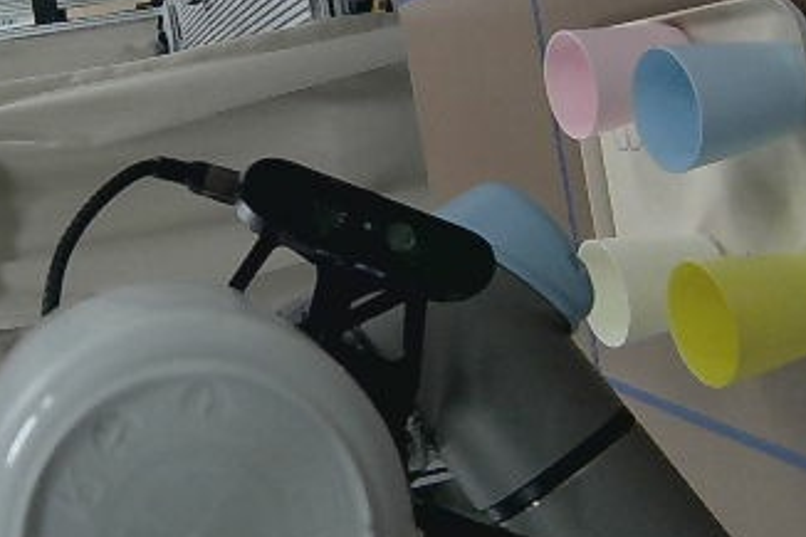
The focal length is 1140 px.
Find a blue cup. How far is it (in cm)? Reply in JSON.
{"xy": [710, 102], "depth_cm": 64.0}
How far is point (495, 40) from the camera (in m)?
1.130
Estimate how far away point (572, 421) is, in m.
0.437
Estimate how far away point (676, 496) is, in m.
0.438
